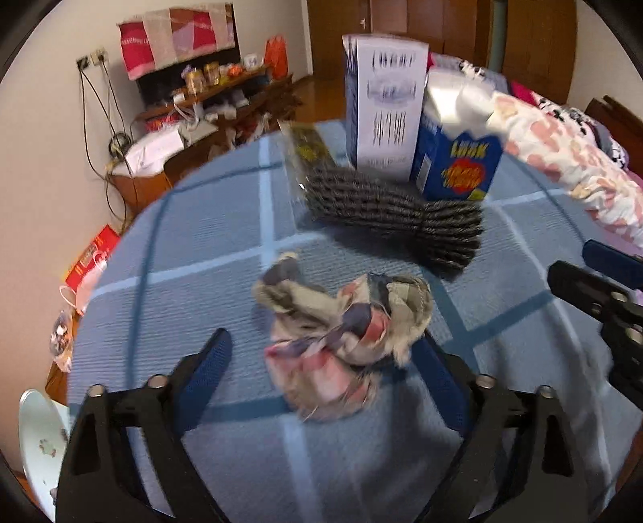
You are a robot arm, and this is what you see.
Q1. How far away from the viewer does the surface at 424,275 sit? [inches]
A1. 6.1

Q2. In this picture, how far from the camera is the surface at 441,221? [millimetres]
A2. 141

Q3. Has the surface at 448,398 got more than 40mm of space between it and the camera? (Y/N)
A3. Y

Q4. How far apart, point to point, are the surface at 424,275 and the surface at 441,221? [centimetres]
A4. 3.7

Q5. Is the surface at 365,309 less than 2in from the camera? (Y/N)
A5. N

